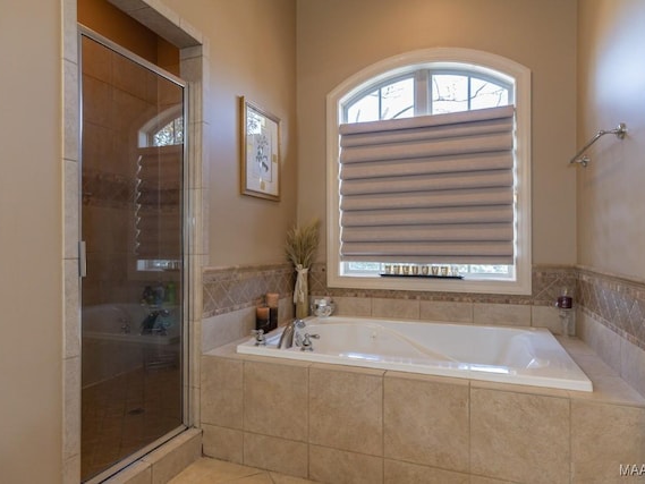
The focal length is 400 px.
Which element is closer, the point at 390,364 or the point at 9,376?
the point at 9,376

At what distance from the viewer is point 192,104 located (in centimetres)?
216

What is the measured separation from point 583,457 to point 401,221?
5.70ft

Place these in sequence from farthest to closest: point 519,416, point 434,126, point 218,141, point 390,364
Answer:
point 434,126, point 218,141, point 390,364, point 519,416

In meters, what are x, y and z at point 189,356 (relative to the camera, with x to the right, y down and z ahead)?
(-0.70, 0.61, 2.14)

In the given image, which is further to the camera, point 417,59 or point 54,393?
point 417,59

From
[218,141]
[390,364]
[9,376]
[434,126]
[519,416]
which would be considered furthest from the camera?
[434,126]

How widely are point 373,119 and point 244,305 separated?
1.70 metres

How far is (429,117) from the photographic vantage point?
2785 mm

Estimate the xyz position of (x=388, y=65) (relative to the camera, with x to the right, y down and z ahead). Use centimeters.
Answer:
(48, -129, 292)

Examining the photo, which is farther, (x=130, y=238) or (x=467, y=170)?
(x=467, y=170)

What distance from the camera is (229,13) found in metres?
2.38

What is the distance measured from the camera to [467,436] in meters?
1.62

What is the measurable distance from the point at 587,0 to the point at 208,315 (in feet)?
9.18

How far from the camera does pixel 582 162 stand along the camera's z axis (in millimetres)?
2317

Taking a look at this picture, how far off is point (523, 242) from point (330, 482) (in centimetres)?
186

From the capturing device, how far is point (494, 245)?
105 inches

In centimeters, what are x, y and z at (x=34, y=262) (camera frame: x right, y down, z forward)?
(-96, 7, 136)

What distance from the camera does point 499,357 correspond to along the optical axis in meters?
2.47

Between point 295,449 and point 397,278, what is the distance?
1.41m

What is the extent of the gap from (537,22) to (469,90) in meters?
0.56

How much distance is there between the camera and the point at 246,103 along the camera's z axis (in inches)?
99.1

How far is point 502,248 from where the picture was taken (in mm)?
2640
